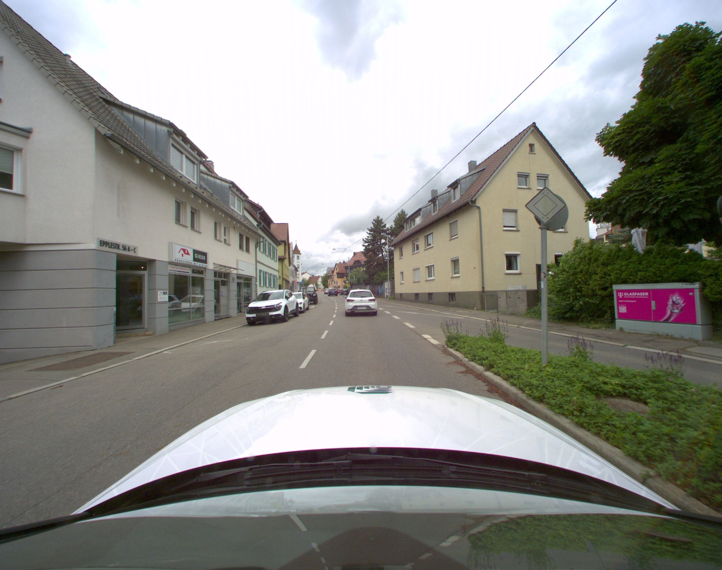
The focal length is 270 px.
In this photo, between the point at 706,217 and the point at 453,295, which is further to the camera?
the point at 453,295

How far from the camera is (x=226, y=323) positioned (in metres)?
13.7

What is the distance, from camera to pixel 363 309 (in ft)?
44.9

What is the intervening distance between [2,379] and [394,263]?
123 feet

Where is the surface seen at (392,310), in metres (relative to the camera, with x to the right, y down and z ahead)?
(1.85, 1.81, 18.54)

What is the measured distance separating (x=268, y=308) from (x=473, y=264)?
1286cm

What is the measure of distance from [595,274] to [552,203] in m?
7.93

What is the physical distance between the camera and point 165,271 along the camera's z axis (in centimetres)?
1082

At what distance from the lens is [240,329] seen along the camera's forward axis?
38.0 ft

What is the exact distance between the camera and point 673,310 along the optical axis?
25.0 ft

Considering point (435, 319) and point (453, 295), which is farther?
point (453, 295)

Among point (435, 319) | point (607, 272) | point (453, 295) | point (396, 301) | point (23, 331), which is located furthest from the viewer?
point (396, 301)

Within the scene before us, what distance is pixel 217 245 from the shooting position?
1534 centimetres

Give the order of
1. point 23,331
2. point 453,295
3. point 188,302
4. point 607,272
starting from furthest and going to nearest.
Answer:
point 453,295 → point 188,302 → point 607,272 → point 23,331

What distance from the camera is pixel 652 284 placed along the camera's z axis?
8.07 metres

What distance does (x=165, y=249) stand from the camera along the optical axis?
430 inches

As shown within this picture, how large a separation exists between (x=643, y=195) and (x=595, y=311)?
4077 millimetres

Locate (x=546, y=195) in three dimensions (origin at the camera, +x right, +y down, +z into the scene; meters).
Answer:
(2.81, -1.35, 4.20)

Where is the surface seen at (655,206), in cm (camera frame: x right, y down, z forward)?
(844, -221, 788)

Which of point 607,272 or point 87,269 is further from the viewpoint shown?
point 607,272

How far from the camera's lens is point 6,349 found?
25.4ft

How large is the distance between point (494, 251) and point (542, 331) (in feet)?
28.9

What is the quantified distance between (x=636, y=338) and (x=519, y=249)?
1104cm
